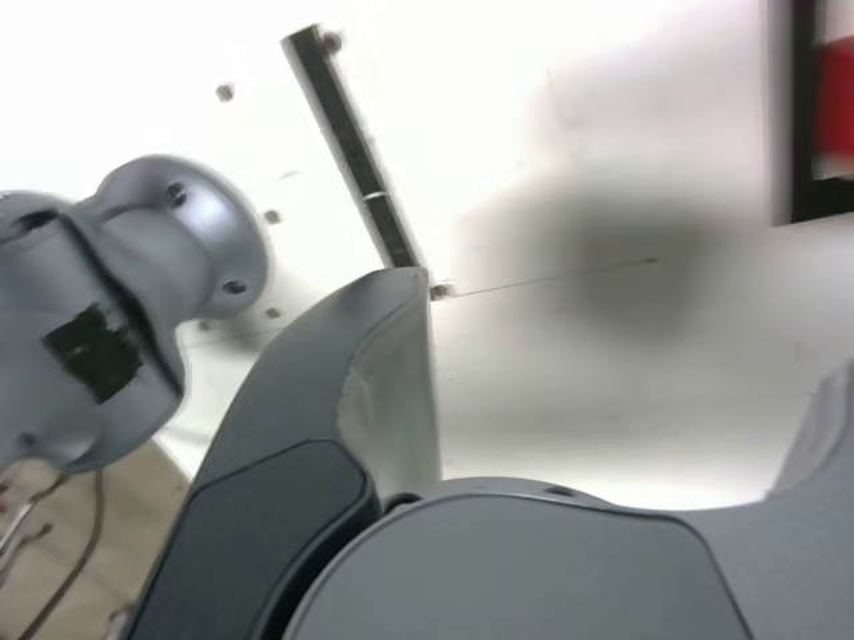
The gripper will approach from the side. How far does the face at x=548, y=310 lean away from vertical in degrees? 90
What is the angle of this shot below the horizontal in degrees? 52
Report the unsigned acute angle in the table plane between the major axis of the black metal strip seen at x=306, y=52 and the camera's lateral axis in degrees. 68
